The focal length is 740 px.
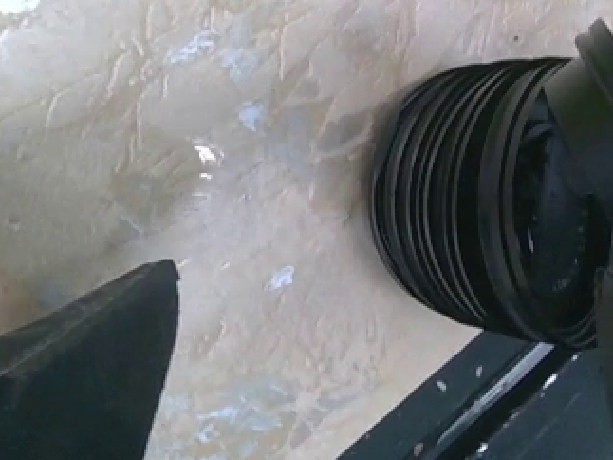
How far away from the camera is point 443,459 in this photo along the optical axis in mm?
300

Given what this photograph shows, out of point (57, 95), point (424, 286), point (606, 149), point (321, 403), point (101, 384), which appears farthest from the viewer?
point (321, 403)

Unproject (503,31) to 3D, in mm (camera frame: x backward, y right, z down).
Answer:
(-271, 75, -76)

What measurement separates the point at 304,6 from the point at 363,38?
24 millimetres

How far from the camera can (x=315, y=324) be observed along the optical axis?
25.8 cm

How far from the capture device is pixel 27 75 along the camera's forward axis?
20.3cm

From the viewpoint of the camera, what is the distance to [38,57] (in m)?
0.203

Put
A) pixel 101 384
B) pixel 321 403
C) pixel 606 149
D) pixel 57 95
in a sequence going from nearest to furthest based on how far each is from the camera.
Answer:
pixel 101 384 → pixel 606 149 → pixel 57 95 → pixel 321 403

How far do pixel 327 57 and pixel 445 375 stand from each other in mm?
135

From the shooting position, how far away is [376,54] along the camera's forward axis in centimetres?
24.8

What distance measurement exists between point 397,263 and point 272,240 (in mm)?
41

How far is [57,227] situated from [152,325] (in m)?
0.083

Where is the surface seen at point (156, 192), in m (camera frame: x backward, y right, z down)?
(-0.224, -0.043, -0.011)

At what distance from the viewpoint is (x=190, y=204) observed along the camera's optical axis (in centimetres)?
23.0

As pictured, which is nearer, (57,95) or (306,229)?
(57,95)

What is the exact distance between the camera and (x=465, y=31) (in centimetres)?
26.3

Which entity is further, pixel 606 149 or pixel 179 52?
pixel 179 52

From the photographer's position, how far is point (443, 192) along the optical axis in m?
0.213

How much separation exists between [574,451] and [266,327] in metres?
0.166

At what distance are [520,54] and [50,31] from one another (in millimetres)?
169

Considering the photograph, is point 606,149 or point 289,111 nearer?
point 606,149

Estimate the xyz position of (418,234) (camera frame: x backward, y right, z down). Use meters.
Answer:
(-0.225, 0.034, 0.001)

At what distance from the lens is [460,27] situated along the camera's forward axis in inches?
10.30
